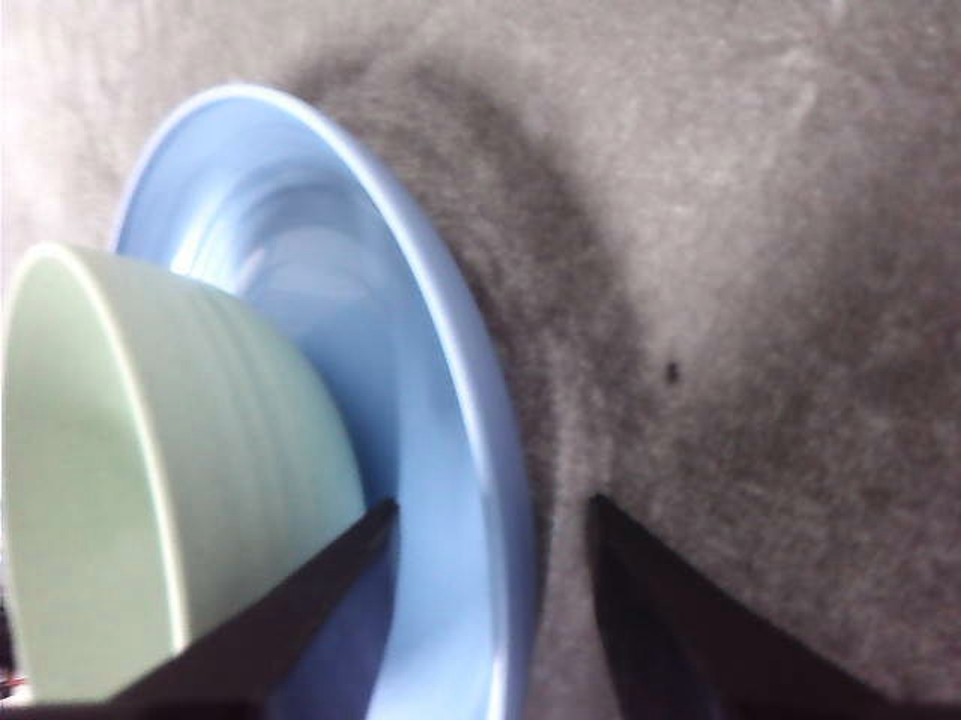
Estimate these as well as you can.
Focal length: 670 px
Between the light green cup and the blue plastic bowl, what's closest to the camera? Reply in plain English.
The light green cup is closer.
